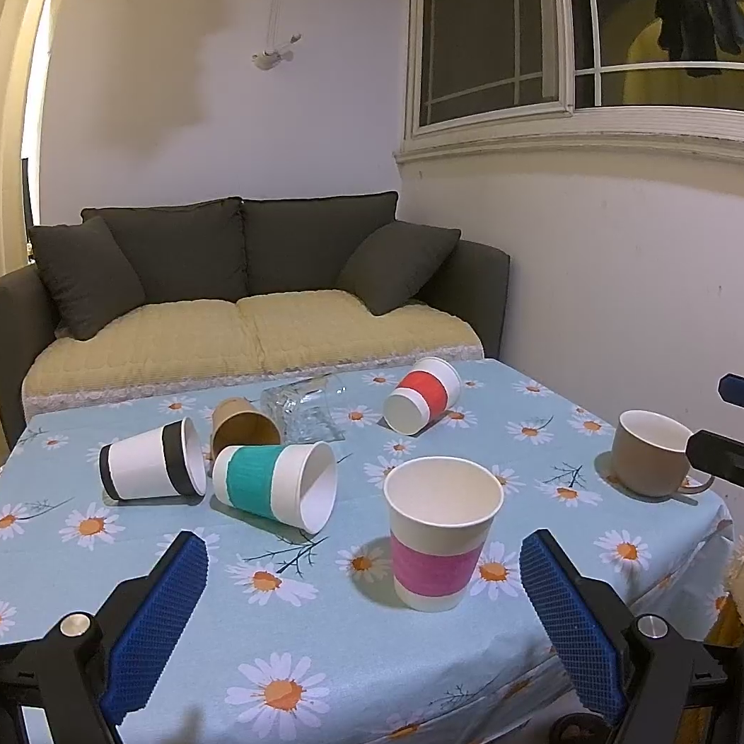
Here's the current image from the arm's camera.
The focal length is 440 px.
toward the upright pink-banded paper cup at 440,535, the camera-relative depth direction for the black-banded white cup at 153,460: closer
Since the upright pink-banded paper cup at 440,535 won't move, the black-banded white cup at 153,460 must go to the right in the image to meet it.
